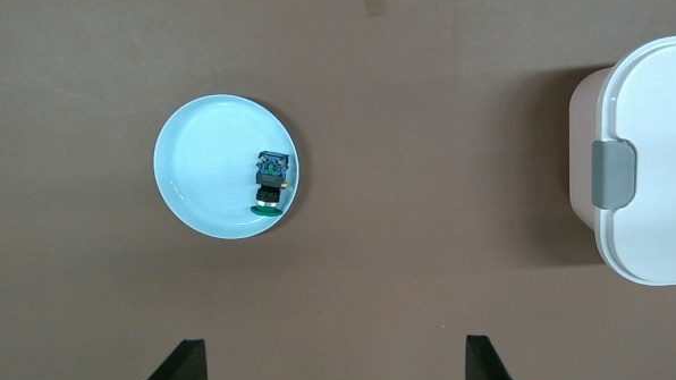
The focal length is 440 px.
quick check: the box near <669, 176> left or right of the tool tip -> Right, no doubt.
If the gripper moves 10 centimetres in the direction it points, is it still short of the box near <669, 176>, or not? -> yes
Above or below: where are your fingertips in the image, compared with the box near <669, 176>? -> The fingertips appear below the box near <669, 176> in the image.
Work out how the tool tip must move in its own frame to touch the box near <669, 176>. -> Go 28.9 centimetres to the right, 4.4 centimetres up and 24.3 centimetres forward.
